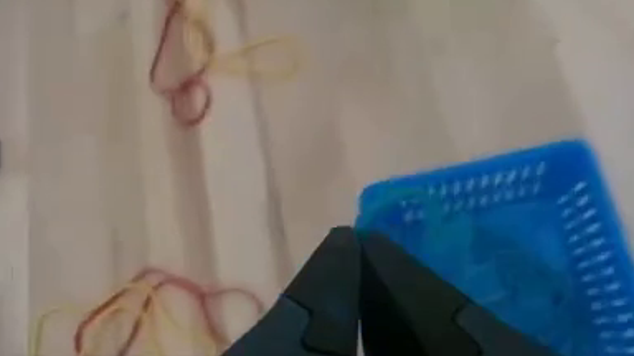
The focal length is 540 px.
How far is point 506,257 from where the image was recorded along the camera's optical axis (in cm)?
29.7

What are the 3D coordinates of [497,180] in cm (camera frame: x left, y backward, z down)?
(-9.2, -27.3, 0.1)

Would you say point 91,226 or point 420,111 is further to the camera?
point 91,226

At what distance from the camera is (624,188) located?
0.294 meters

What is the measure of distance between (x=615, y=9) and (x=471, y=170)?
6.23 inches

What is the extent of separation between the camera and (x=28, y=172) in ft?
1.291

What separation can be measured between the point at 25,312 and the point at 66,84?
0.556 ft

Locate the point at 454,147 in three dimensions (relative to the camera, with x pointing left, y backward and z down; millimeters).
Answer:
(-83, -323, -19)

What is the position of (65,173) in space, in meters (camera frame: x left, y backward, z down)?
(0.183, -0.385, -0.003)

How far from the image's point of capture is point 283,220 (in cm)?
33.7

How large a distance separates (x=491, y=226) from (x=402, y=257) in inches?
8.97

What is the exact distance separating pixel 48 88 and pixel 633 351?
416 mm

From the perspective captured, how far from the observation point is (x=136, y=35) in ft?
1.325

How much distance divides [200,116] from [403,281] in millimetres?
310

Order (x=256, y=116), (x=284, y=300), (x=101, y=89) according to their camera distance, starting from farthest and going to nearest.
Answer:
1. (x=101, y=89)
2. (x=256, y=116)
3. (x=284, y=300)

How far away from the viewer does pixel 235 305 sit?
1.080ft

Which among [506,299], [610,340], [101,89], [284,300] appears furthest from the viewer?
[101,89]

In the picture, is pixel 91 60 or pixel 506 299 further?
pixel 91 60

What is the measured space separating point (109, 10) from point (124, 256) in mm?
198

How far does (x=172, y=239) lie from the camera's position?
351mm

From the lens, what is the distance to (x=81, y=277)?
359 mm

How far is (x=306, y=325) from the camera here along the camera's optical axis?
66mm
